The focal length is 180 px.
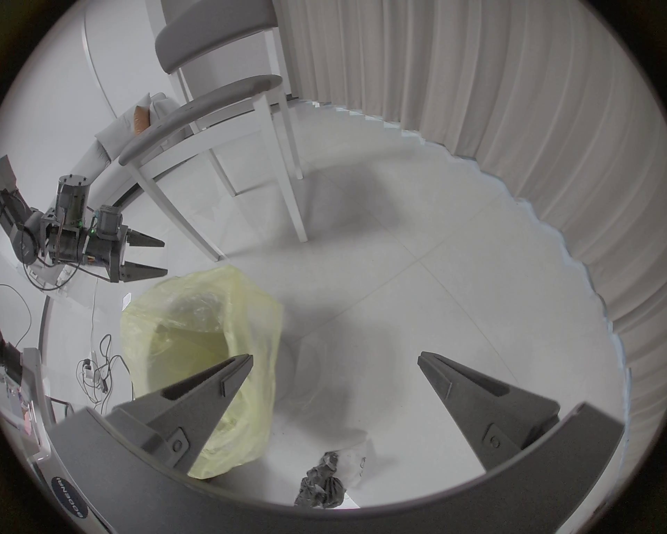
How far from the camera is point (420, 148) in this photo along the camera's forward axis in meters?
0.82

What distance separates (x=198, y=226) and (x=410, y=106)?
132.5 centimetres

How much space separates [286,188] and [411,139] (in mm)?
948

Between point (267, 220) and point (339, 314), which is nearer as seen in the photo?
point (339, 314)

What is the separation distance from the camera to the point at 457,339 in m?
0.37

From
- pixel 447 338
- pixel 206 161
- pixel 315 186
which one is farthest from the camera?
pixel 206 161

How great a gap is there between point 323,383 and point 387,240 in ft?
1.39

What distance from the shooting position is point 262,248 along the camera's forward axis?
1.902ft

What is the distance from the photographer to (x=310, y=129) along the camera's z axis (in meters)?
1.10

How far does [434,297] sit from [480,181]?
67.5cm

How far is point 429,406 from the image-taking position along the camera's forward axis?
30.8 centimetres

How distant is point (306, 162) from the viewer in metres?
0.83

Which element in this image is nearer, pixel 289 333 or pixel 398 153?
pixel 289 333

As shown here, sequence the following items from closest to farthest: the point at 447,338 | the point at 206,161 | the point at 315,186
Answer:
the point at 447,338
the point at 315,186
the point at 206,161

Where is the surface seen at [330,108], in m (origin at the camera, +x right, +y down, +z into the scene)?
(-0.019, -1.535, 1.402)

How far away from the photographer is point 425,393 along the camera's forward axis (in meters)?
0.33

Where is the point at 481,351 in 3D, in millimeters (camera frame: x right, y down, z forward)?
(366, 206, 342)

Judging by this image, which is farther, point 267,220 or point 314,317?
point 267,220

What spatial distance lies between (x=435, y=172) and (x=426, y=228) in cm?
37.0

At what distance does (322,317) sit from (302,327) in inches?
2.14

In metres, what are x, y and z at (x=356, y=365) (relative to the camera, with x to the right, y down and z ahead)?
(0.055, 0.221, 0.378)

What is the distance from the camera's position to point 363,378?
1.188 feet

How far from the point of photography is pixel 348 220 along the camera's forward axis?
0.59 meters
